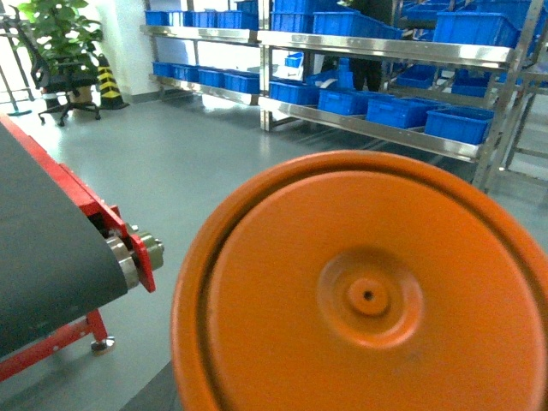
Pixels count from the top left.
Depth reading at point column 79, row 238? No need to be exact.
approximately 50 centimeters
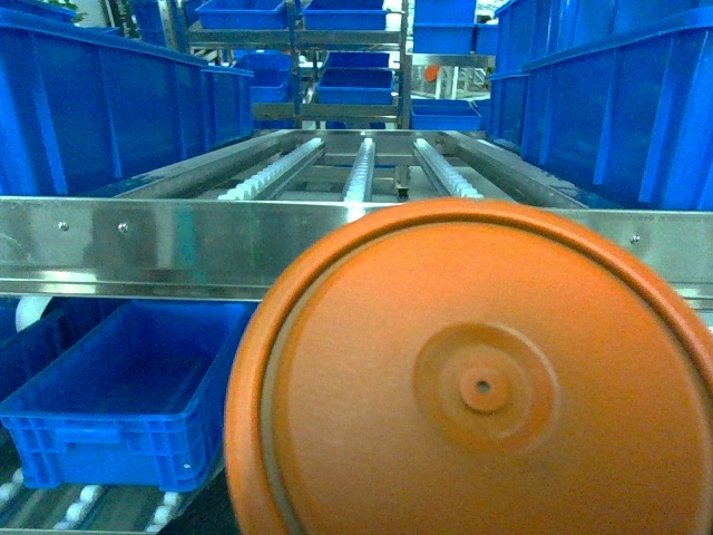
Depth reading at the orange cap @ column 474, row 385? No need to be exact.
approximately 10 centimeters
